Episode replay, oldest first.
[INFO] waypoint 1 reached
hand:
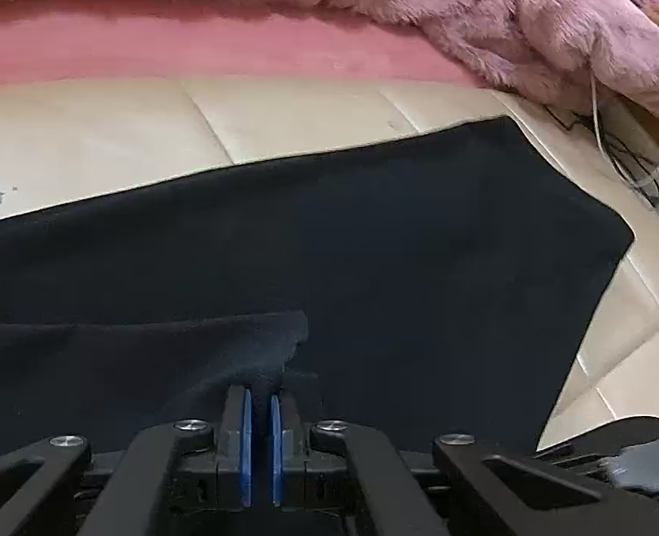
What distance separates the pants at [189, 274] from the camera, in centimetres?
27.6
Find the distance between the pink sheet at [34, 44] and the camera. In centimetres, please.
33.1
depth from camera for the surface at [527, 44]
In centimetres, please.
62.8
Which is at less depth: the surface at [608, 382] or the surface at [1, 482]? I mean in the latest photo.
surface at [1, 482]
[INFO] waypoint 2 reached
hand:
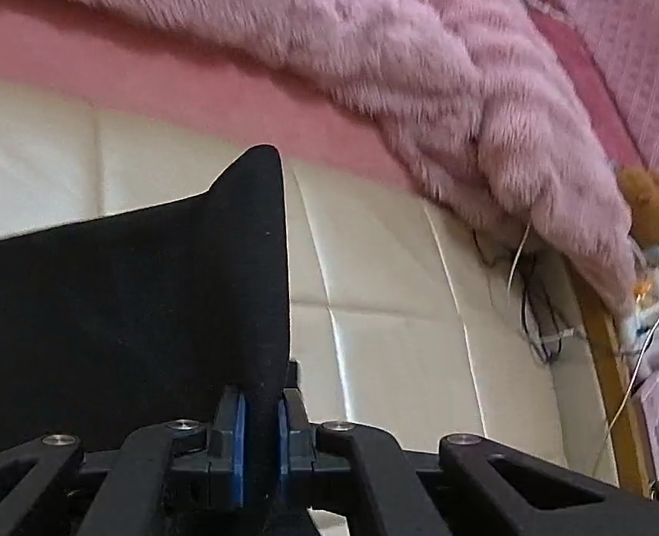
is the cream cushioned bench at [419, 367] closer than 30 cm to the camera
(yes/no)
no
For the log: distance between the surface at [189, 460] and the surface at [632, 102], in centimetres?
156.2
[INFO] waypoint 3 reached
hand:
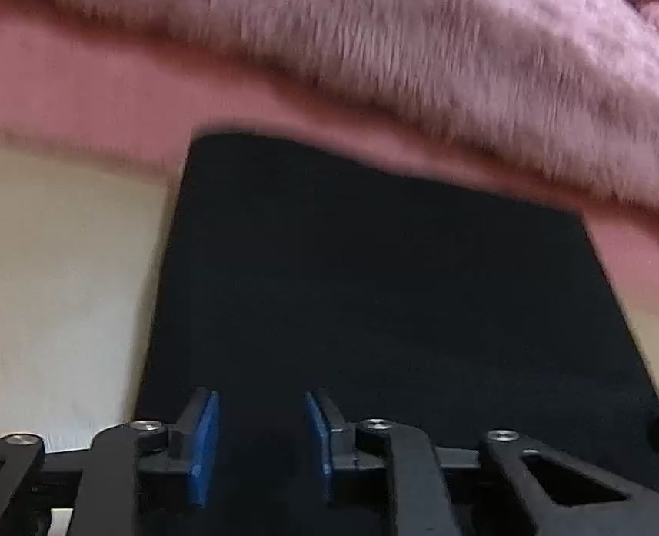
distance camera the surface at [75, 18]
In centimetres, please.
26.9
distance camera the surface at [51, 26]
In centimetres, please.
26.3
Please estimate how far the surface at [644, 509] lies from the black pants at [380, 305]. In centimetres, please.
15.3
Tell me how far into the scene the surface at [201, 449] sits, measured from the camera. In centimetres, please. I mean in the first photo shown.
10.4
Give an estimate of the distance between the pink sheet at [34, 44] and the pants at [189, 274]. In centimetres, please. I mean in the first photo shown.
21.2
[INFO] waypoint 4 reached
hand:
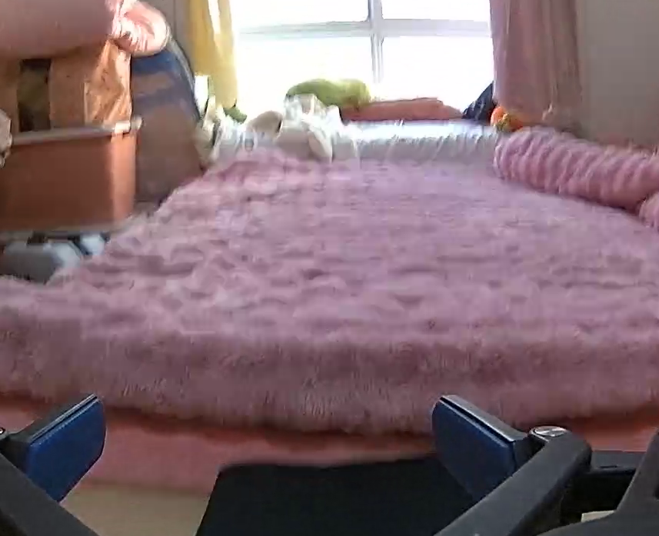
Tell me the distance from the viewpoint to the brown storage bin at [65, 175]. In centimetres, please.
177.7
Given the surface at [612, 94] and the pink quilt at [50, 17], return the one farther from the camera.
surface at [612, 94]
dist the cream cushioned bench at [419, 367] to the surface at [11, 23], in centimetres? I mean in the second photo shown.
46.4
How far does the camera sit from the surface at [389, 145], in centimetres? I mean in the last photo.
230.4
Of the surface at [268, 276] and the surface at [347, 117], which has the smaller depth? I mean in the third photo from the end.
surface at [268, 276]
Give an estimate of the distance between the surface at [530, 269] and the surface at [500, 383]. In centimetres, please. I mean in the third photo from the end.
22.9
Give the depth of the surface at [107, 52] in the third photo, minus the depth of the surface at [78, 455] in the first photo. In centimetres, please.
18.9
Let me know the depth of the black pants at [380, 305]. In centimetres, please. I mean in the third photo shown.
21.7
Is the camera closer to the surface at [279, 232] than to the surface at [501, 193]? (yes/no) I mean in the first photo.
yes
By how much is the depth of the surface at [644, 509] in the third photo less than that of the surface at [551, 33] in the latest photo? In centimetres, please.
209.7
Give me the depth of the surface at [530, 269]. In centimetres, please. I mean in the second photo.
78.7
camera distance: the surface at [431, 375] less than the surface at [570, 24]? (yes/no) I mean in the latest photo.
yes
